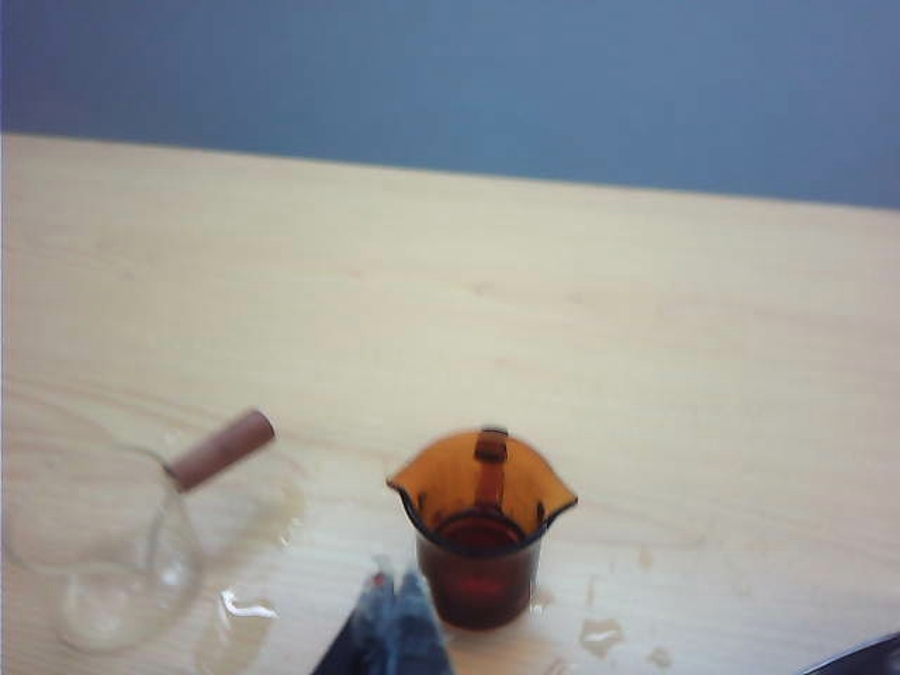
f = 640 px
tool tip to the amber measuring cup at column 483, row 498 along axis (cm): 14
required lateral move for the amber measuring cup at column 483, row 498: right
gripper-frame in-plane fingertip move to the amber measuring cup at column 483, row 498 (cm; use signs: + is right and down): 2, 13
